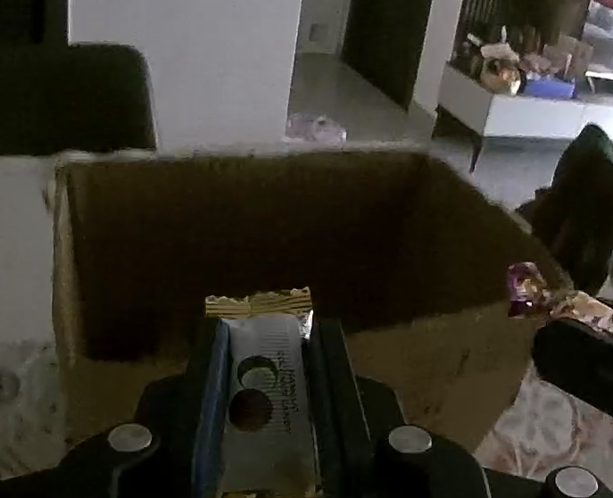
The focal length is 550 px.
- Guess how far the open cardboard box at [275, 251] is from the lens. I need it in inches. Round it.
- Roughly 14 in from the viewpoint.
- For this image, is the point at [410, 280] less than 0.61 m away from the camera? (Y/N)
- Y.
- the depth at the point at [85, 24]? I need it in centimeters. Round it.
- It's about 115 cm away.
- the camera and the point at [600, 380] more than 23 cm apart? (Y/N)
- N.
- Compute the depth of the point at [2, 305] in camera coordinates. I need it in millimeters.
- Around 376 mm.
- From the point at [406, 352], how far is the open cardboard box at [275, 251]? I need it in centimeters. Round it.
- Around 15 cm.
